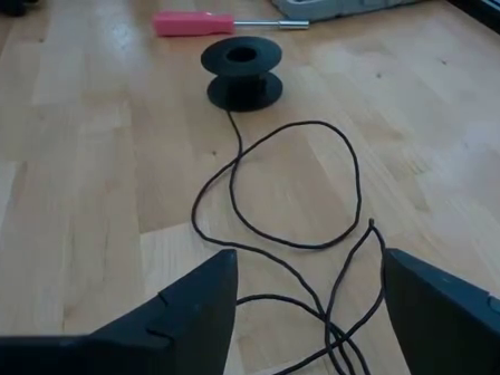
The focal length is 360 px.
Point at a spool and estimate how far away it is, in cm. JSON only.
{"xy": [241, 57], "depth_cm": 30.4}
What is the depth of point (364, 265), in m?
0.20
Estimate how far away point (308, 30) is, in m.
0.39
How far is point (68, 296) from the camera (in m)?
0.20
